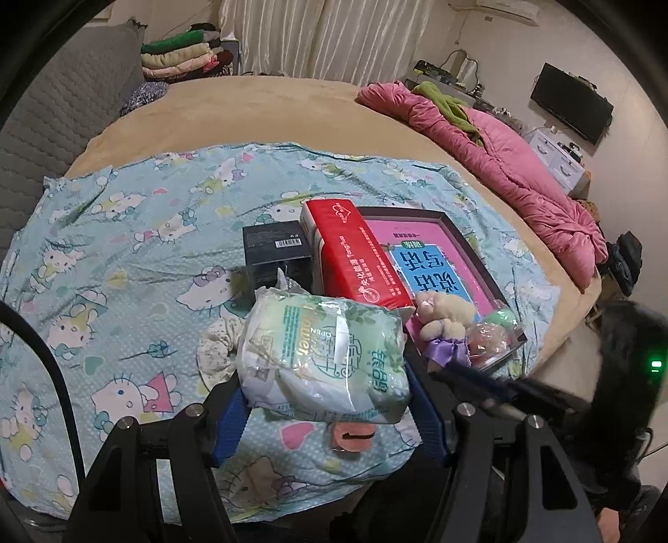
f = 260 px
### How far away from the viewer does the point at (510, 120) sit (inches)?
63.5 in.

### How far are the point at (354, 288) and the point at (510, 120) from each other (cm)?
275.7 cm.

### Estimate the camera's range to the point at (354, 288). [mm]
243 mm.

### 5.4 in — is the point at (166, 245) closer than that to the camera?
No.

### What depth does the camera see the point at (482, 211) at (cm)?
58.2 cm.

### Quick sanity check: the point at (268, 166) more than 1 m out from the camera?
No.

